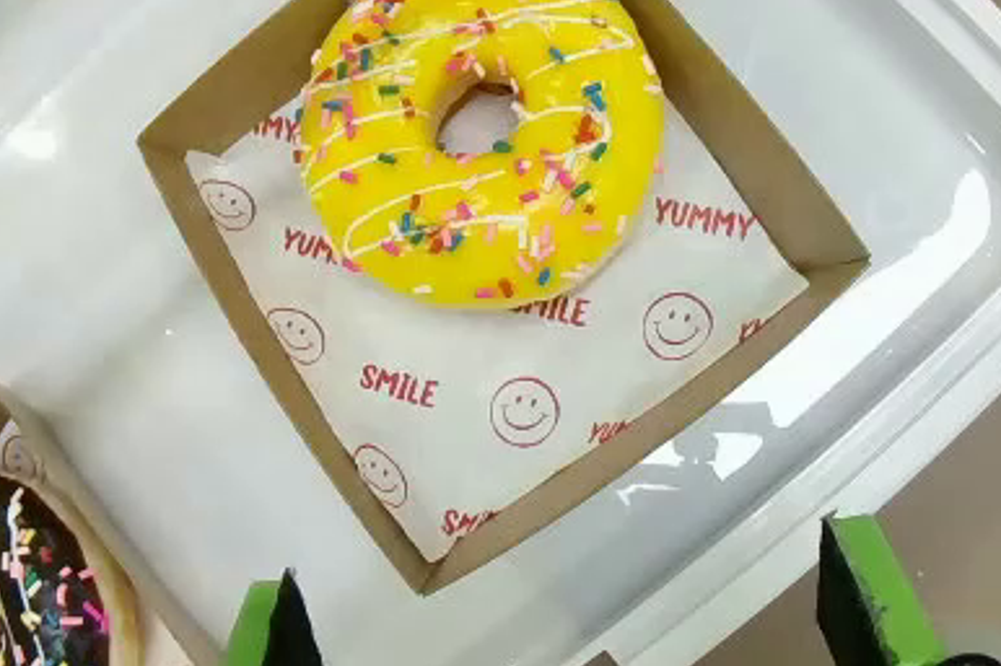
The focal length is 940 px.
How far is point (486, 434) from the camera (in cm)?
23.8
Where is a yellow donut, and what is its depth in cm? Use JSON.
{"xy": [499, 229], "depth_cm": 21.3}
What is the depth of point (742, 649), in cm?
22.9
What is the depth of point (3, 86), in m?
0.288
